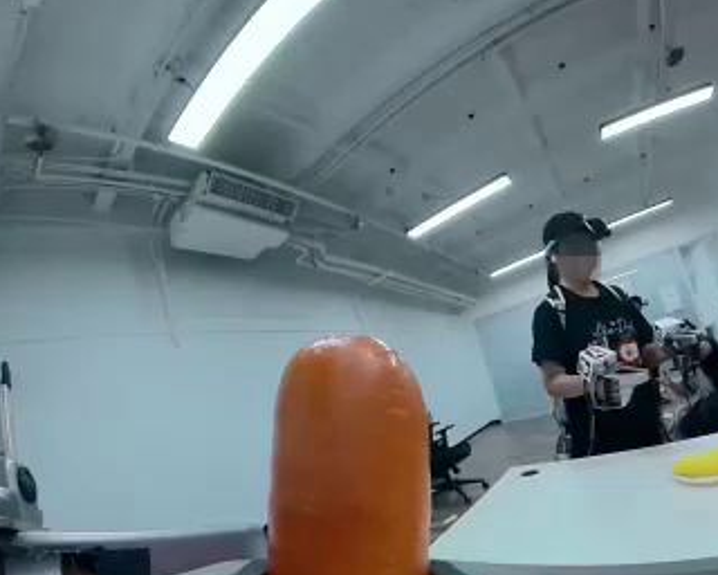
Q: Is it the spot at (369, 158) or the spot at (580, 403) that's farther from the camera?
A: spot at (369, 158)
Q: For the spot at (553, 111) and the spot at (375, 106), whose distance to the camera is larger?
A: spot at (553, 111)
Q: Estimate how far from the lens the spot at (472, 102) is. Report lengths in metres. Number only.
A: 2.92
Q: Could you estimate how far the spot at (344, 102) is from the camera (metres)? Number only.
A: 2.57
